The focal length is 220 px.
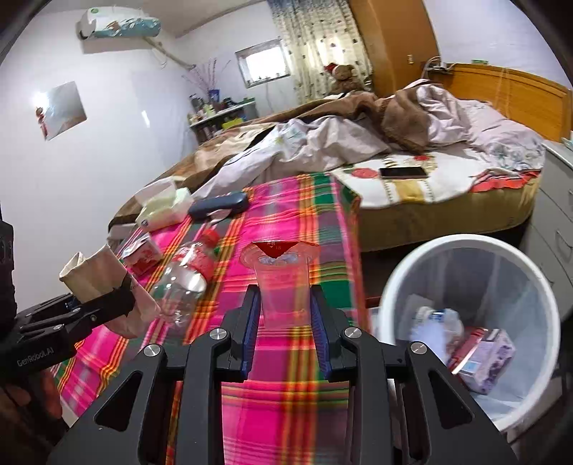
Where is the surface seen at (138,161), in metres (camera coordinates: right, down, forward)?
(-1.217, -0.658, 1.524)

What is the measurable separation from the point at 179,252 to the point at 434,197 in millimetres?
609

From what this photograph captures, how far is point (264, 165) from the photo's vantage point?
672 mm

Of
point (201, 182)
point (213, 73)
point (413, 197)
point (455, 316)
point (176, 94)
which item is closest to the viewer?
point (455, 316)

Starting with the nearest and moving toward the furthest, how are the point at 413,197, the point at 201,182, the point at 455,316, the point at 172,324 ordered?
the point at 455,316 < the point at 172,324 < the point at 413,197 < the point at 201,182

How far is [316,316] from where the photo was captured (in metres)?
0.094

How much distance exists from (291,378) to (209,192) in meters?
0.576

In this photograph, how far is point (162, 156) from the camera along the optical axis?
1805mm

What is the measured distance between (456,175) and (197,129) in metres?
2.561

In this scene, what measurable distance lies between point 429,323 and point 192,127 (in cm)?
272.7

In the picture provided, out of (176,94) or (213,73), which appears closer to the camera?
(176,94)

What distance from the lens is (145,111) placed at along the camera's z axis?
1.531m

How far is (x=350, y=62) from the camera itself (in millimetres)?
1770

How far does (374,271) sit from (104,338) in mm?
708

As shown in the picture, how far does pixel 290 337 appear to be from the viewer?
0.202 meters

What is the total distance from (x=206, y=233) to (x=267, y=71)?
2681mm

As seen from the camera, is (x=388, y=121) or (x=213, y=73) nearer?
(x=388, y=121)

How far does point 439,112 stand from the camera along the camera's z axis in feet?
1.980

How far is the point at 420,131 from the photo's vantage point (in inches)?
26.26

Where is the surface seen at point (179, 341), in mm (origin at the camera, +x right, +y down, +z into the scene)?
(-124, 126, 228)

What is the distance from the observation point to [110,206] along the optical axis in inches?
49.90

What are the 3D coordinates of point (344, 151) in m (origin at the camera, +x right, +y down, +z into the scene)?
(0.226, -0.309, 0.721)

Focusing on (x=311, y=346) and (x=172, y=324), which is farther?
(x=172, y=324)
